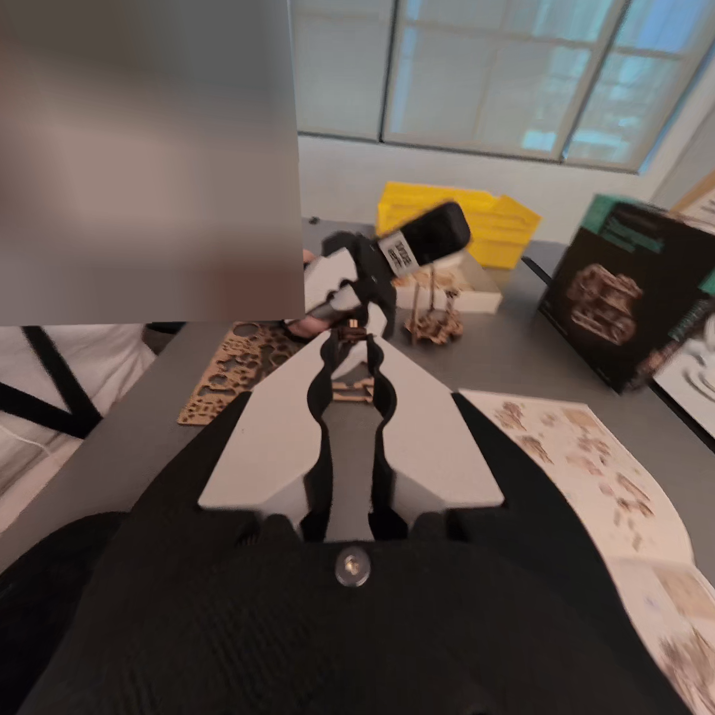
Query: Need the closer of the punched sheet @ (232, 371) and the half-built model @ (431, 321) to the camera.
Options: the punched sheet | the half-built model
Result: the punched sheet
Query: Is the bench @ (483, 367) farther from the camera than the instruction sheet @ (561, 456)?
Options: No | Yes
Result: Yes
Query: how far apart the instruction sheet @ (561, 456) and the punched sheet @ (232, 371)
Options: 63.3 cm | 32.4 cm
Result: 32.4 cm
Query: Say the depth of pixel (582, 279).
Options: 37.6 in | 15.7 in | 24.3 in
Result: 15.7 in
